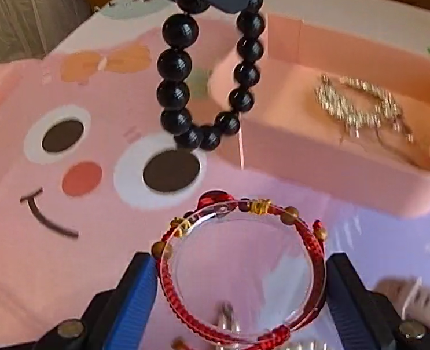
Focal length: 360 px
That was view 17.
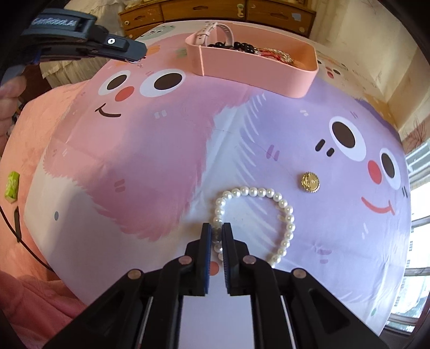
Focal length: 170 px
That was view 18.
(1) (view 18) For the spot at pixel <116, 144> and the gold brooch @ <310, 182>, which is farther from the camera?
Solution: the spot at pixel <116, 144>
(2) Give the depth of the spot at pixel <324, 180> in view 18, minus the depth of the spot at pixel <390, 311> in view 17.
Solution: 5.8 centimetres
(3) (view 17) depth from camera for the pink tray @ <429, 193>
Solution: about 18.3 centimetres
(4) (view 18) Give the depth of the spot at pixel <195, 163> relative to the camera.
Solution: about 15.0 centimetres
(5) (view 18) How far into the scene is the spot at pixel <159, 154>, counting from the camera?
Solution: about 15.5 centimetres
